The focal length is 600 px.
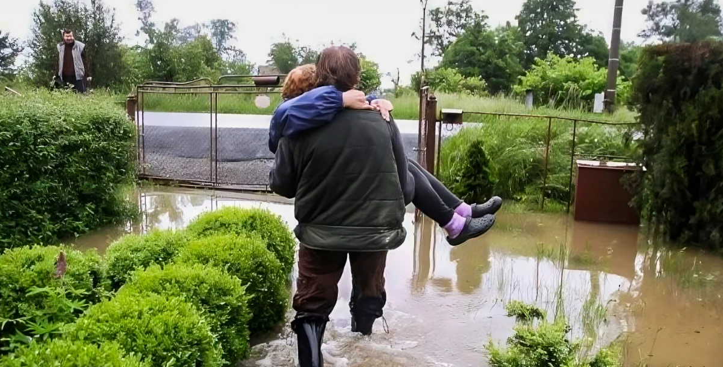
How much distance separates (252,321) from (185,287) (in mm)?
987

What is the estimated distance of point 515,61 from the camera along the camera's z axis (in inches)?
1162

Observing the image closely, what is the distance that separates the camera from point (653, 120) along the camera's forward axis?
6.53m

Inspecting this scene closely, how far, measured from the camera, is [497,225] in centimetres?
720

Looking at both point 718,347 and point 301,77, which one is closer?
point 301,77

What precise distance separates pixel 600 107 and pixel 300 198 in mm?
15879

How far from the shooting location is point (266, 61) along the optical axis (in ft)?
56.2

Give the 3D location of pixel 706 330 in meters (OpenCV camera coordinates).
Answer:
(2.42, 1.03, 4.20)

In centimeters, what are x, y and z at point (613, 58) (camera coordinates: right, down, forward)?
(735, -364, 1743)

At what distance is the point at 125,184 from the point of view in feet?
22.1

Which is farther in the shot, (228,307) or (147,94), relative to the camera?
(147,94)

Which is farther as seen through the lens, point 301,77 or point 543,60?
point 543,60

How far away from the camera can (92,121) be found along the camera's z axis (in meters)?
6.16

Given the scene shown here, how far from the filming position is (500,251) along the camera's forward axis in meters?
6.16

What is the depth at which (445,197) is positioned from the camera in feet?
11.8

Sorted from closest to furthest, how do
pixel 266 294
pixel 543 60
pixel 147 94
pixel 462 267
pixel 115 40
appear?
pixel 266 294 < pixel 462 267 < pixel 147 94 < pixel 115 40 < pixel 543 60

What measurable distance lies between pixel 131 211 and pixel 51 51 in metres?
9.63

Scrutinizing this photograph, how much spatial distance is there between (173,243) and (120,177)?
311cm

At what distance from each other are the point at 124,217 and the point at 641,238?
582 centimetres

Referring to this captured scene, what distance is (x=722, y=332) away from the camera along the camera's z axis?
416 cm

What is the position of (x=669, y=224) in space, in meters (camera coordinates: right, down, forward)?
(3.36, 0.44, 6.53)

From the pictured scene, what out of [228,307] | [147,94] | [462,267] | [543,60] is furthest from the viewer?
[543,60]

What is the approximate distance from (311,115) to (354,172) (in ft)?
1.10
